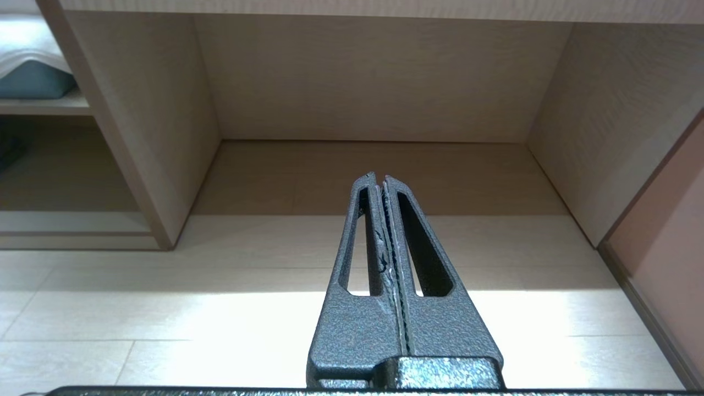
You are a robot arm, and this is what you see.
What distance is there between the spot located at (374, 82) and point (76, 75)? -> 810 millimetres
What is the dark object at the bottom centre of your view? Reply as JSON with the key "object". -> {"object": "gripper"}
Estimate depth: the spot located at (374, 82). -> 1185 millimetres
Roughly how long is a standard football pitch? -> About 100 to 110 metres
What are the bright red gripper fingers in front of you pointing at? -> The gripper fingers are dark grey, not red.
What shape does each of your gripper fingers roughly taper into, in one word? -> Wedge
